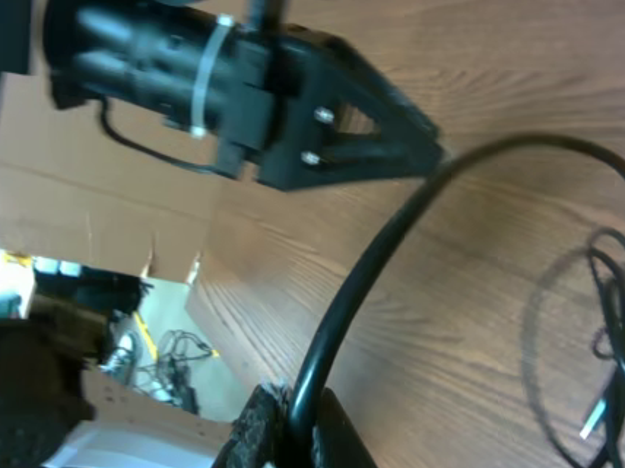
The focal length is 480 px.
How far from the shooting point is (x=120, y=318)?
12.666 ft

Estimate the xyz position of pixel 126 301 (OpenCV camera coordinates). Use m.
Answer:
(-1.490, 0.537, 3.765)

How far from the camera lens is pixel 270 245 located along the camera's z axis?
0.81m

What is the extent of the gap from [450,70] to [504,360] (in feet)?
1.14

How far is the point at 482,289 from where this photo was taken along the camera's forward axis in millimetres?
483

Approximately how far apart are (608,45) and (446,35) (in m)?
0.21

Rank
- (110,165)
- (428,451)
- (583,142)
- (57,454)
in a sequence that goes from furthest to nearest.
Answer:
(110,165)
(428,451)
(583,142)
(57,454)

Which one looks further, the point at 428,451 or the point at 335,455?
the point at 428,451

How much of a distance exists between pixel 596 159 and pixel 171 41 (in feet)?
1.25

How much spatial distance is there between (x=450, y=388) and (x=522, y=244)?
0.536ft

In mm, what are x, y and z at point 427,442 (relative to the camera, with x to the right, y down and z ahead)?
(120, 218, 493)

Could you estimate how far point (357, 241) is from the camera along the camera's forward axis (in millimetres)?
645

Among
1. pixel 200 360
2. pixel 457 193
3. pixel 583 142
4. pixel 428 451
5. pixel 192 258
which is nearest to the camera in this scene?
pixel 583 142

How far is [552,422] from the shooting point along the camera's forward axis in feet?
1.32

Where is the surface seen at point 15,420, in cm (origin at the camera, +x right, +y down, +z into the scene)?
(-18.6, 11.7, 29.2)

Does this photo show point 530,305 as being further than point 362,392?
No

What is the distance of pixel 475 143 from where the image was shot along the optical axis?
0.53 meters

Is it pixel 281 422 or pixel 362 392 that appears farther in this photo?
pixel 362 392

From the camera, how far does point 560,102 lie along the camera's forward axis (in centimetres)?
46.2

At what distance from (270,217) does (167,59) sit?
2.012ft

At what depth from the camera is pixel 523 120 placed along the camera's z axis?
1.603 ft

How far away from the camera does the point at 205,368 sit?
262.8cm
